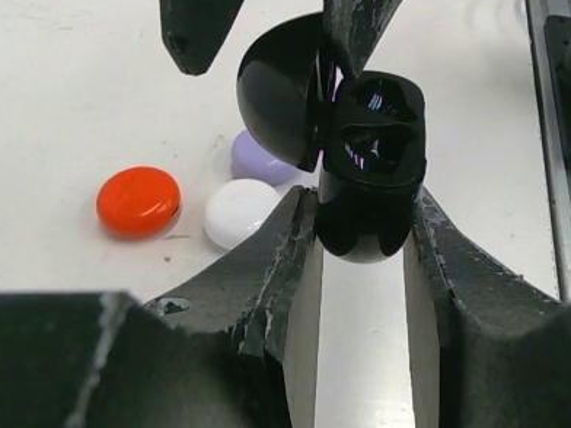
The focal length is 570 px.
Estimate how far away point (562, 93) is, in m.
0.473
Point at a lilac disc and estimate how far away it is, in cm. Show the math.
Position in the image: (252, 162)
Opposite edges: (231, 148), (279, 184)
Size in pixels = sqrt((279 - 231)**2 + (184 - 148)**2) = 60 px
True size ~ 4.1 cm
Depth = focal length * true size / size in pixels = 570 * 4.1 / 60 = 39.0 cm
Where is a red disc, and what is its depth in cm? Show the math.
Position in the image: (139, 201)
Opposite edges: (100, 215), (178, 189)
Size in pixels = sqrt((178 - 100)**2 + (215 - 189)**2) = 82 px
True size ~ 4.7 cm
Depth = focal length * true size / size in pixels = 570 * 4.7 / 82 = 32.7 cm
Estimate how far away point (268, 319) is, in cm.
7.1
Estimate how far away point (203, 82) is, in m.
0.460
